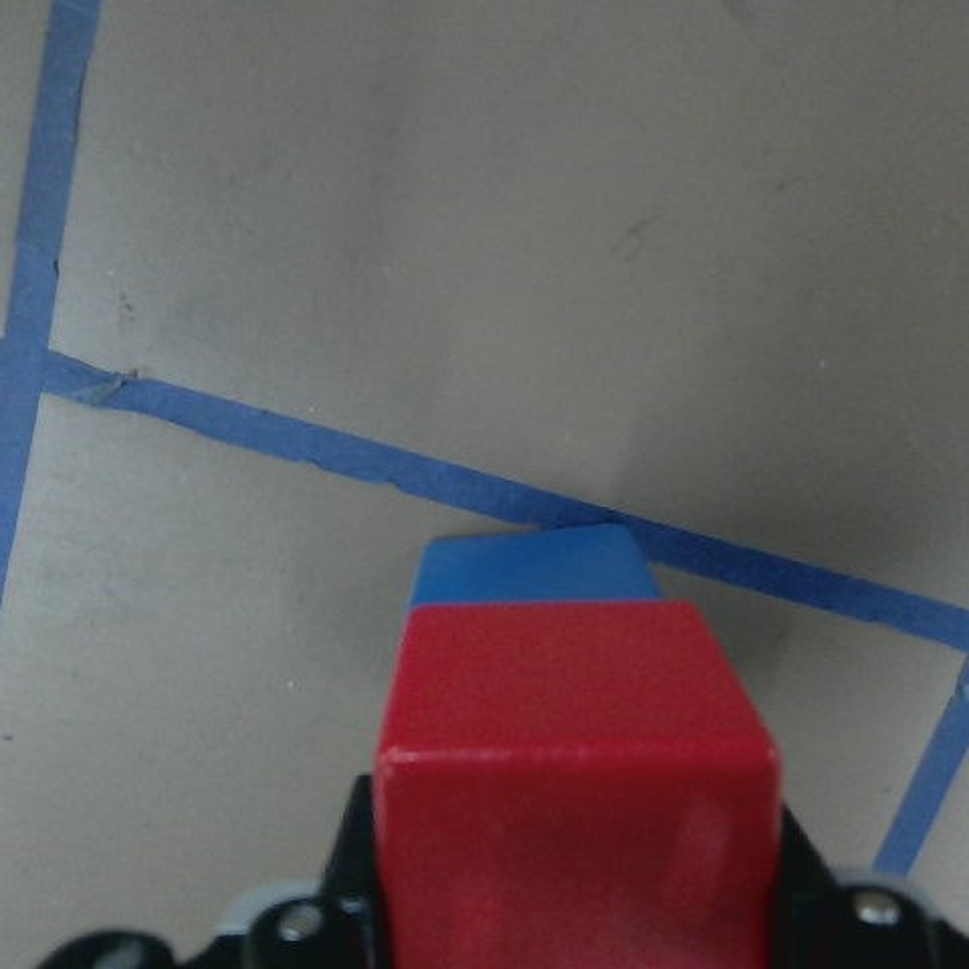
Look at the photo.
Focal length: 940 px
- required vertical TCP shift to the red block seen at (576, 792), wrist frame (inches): 1.0 up
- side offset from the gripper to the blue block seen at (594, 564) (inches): 0.4 to the right
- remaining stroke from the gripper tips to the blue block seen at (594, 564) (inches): 1.5
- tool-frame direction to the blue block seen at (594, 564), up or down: up
